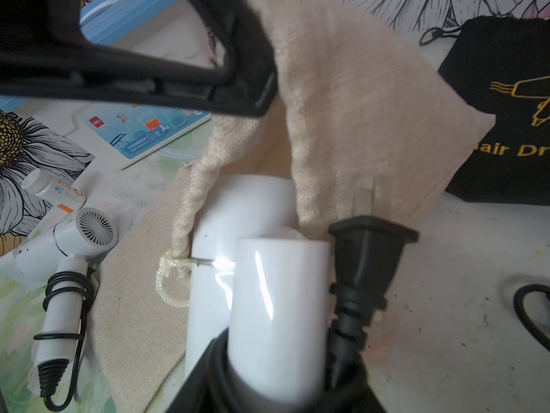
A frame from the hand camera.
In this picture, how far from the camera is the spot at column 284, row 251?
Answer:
about 2.7 in
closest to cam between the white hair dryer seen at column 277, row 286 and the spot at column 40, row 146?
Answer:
the white hair dryer seen at column 277, row 286
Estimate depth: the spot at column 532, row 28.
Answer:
about 10.9 in
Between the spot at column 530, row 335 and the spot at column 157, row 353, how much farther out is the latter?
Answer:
about 3.2 in
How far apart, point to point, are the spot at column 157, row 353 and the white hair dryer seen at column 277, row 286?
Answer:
about 9.9 in
